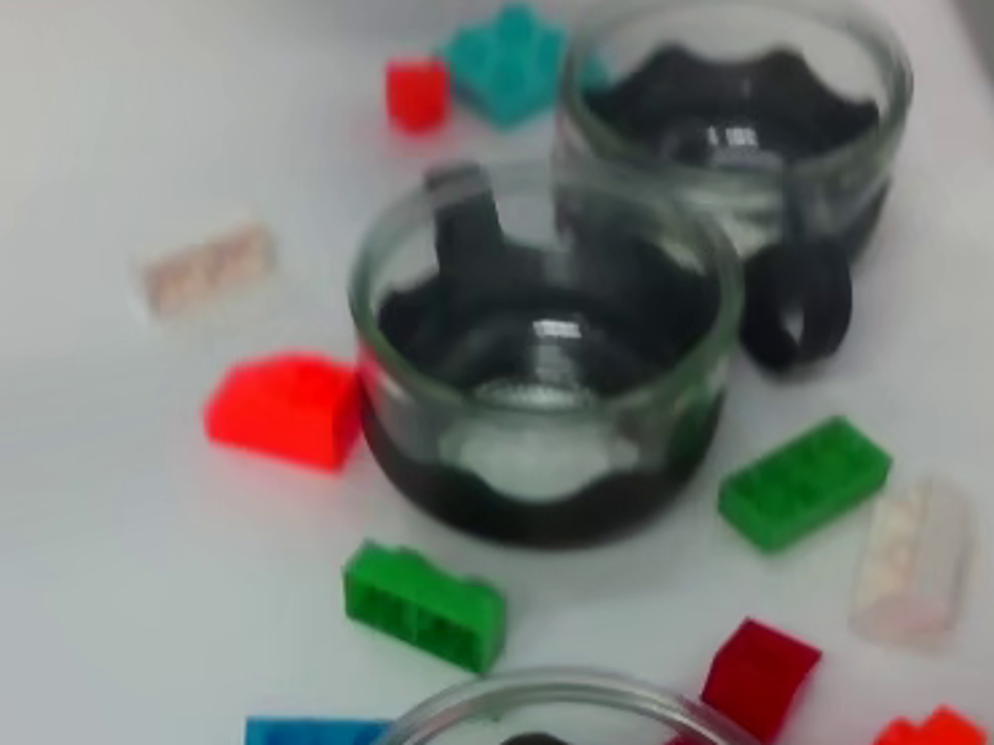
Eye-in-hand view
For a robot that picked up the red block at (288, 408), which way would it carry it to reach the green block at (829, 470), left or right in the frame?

right

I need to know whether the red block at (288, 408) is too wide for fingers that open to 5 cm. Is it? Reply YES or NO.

NO

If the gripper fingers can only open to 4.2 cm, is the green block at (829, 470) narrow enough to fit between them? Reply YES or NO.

YES

